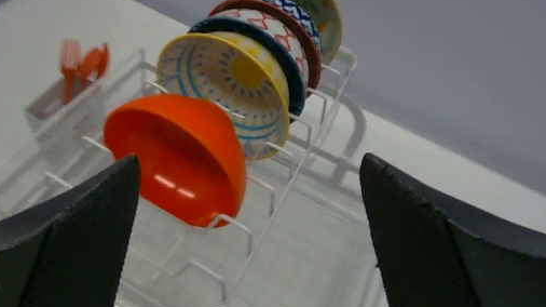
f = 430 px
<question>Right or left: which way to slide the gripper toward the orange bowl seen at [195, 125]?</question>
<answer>left</answer>
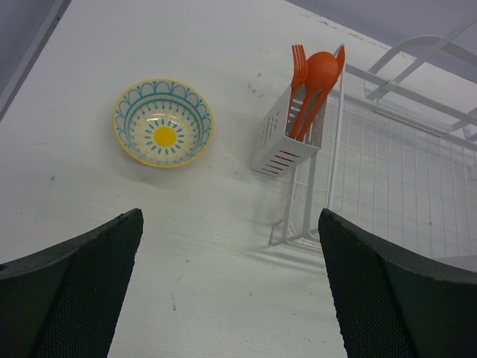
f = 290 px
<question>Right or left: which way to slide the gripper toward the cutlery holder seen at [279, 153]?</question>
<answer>right</answer>
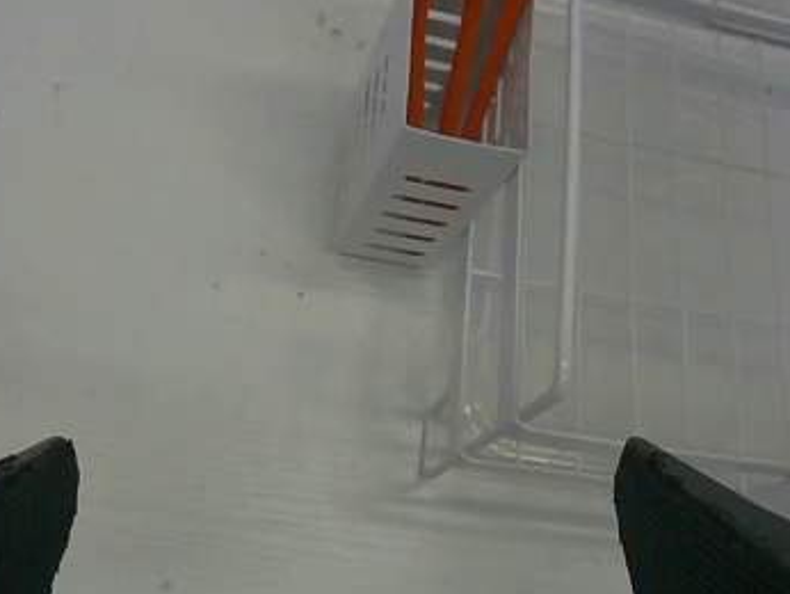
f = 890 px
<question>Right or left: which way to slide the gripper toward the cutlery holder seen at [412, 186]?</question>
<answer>right</answer>
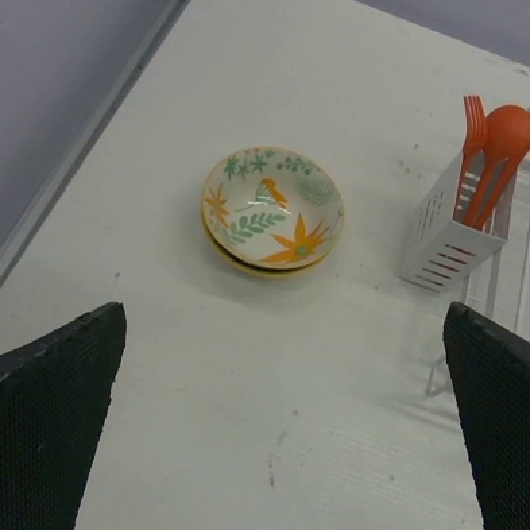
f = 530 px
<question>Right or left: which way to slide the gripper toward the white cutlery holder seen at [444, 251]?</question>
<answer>right</answer>
